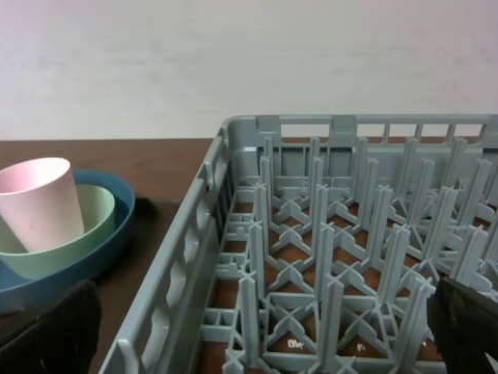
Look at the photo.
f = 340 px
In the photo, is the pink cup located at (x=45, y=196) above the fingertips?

yes

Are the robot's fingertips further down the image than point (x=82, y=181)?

yes

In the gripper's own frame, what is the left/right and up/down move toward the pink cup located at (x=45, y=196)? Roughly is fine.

20 centimeters left, then 6 centimeters down

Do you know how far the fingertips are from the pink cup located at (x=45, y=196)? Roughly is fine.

about 29 centimeters

